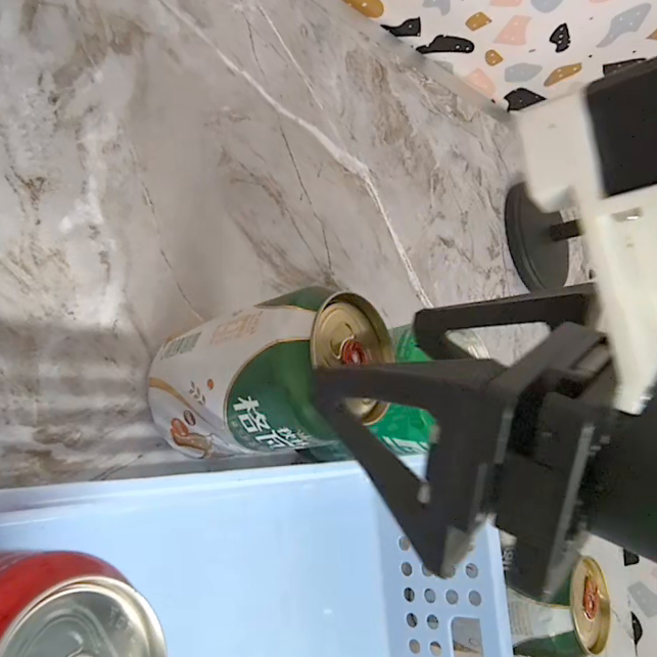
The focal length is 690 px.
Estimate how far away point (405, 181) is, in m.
0.552
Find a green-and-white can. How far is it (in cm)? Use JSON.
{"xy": [233, 371], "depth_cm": 29.5}
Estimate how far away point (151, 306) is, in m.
0.359
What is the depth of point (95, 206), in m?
0.345
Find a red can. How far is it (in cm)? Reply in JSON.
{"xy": [21, 640], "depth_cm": 17.7}
